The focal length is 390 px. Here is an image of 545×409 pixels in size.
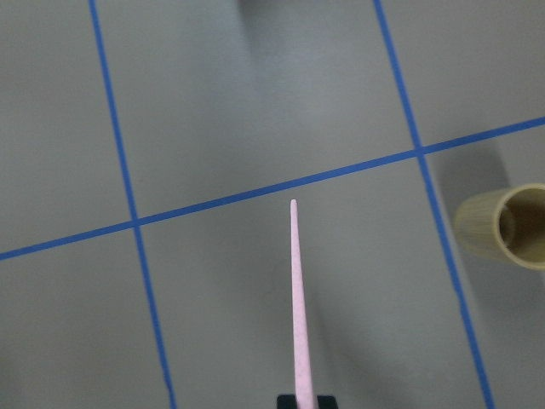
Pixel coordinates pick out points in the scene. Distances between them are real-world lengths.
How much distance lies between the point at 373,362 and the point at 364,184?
9.07 inches

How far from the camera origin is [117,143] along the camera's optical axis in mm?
567

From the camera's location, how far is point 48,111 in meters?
0.585

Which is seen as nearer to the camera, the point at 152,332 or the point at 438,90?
the point at 438,90

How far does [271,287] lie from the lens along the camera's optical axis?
52.9 centimetres

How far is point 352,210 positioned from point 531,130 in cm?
24.4

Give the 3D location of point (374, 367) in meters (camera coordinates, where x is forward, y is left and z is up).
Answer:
(0.507, -0.130, -0.212)

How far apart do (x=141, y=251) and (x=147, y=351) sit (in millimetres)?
138

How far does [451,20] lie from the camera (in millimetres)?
516

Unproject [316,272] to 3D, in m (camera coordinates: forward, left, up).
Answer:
(0.522, -0.057, -0.092)

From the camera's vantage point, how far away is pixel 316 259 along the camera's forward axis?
52.3 cm

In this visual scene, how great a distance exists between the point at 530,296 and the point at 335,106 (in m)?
0.343

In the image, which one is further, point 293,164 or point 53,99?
point 53,99

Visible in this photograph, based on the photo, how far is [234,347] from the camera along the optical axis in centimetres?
53.1

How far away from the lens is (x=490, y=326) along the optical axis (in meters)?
0.491

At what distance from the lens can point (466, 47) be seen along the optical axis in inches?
20.16

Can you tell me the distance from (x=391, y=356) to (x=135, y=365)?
0.346 metres

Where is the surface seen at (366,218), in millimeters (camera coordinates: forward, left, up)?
(517, -122, -20)

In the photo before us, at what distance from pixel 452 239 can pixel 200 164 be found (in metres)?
0.349

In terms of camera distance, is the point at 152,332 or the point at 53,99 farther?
the point at 53,99

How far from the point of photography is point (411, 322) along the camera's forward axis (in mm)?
503
